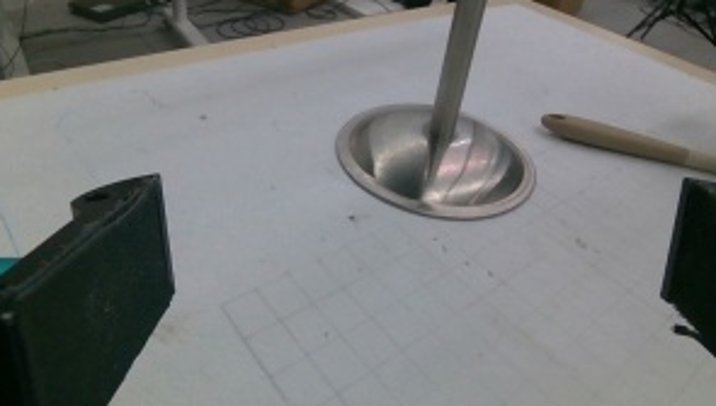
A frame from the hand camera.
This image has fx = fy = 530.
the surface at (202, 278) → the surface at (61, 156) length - 15.0 centimetres.
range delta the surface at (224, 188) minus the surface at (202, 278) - 6.0 centimetres.
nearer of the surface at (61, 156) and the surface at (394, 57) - The surface at (61, 156).
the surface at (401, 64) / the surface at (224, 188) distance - 25.9 centimetres.
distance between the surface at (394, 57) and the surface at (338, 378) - 37.0 centimetres.
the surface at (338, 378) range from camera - 24.6 centimetres.
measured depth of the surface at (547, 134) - 44.4 centimetres.
